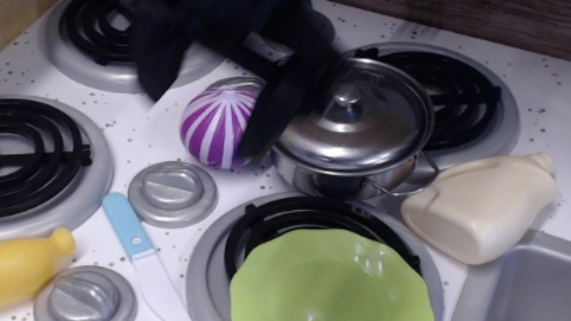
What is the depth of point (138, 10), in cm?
35.1
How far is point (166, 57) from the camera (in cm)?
37.2
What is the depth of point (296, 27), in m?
0.339
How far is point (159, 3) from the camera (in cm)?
35.1
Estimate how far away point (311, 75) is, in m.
0.343
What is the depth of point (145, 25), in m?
0.353
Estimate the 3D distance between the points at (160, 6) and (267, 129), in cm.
6.8
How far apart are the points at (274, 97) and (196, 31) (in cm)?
4.5
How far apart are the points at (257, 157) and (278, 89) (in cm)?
4.4
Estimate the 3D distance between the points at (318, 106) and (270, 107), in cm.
2.0
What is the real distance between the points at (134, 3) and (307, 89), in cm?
8.4
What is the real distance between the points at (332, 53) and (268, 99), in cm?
3.1
